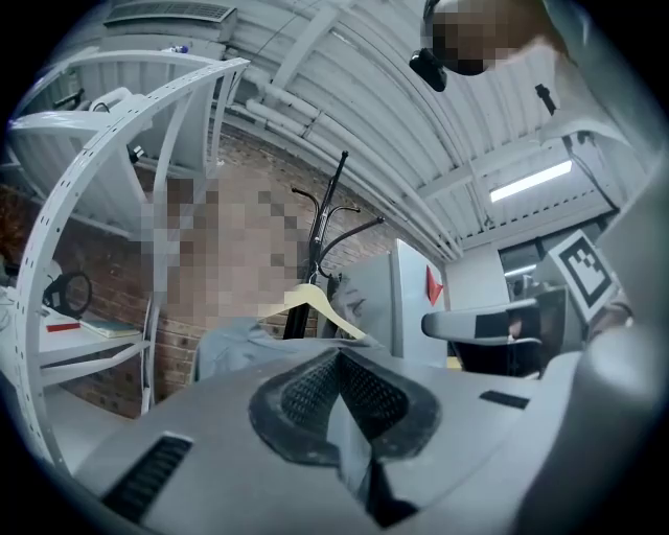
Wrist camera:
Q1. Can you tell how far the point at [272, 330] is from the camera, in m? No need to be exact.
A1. 0.81 meters

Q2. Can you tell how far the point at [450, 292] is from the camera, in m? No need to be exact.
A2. 2.87 meters

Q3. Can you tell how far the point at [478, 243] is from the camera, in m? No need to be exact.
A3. 2.52 meters

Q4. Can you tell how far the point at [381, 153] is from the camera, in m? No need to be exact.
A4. 1.48 meters

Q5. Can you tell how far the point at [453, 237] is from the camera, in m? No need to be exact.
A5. 2.78 meters

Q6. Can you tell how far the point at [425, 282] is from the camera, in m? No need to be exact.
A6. 0.66 meters

